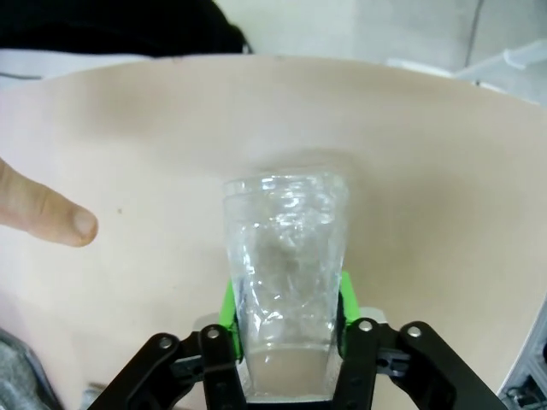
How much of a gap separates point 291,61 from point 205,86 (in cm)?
4.9

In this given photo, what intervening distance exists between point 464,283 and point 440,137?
0.091 meters

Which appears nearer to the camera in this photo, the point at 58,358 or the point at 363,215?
the point at 363,215

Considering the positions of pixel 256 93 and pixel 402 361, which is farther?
pixel 256 93

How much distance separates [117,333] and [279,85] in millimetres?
216

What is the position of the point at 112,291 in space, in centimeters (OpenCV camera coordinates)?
(-11.8, 5.9, 20.7)

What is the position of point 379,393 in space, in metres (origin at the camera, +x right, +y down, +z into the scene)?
(0.079, 0.132, 0.192)

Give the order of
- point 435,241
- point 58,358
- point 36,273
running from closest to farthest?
point 435,241 → point 36,273 → point 58,358

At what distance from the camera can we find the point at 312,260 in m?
0.129

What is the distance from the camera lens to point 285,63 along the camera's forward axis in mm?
154

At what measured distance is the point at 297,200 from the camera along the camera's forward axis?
5.23 inches

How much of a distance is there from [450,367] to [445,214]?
0.104 meters

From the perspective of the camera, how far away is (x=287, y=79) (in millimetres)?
156

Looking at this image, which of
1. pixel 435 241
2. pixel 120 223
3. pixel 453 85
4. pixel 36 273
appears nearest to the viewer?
pixel 453 85

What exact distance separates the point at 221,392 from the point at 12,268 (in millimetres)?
286

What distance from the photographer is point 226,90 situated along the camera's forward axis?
0.531ft

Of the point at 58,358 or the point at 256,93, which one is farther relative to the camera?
the point at 58,358

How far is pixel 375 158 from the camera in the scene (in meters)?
0.158

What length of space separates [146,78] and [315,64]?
0.100 meters

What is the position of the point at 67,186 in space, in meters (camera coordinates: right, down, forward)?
(-0.148, -0.019, 0.193)

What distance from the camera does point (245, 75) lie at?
0.519 feet

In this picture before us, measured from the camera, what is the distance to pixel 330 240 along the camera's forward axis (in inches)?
5.15

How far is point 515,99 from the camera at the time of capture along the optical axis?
0.444ft
